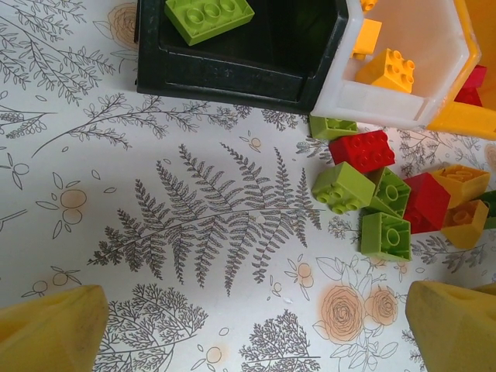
<question>Shift the hand to face the black bin @ (259, 77): how much over and up or down, in centimeters?</question>
<answer>0.3 centimeters right, then 5.1 centimeters up</answer>
<question>Quick one: fingertip distance to the white container @ (422, 29), in centimeters?</question>
<answer>about 28.1 centimeters</answer>
<question>What two moves in the plane perpendicular to the gripper's axis would put the TCP in line with the lime green brick @ (200, 19), in centimeters?</question>
<answer>4.0 centimeters left, then 8.6 centimeters up</answer>
<question>What's the sideways correction so the jaws line up with the red lego @ (367, 151), in centimeters?</question>
<answer>9.3 centimeters right</answer>
<question>gripper pushed 41 centimeters where it points... still short of the red lego @ (367, 151)?</question>
<answer>no</answer>
<question>How far to go forward till I'm level with the lime green brick @ (200, 19), in centimeters?</question>
<answer>about 18.5 centimeters</answer>
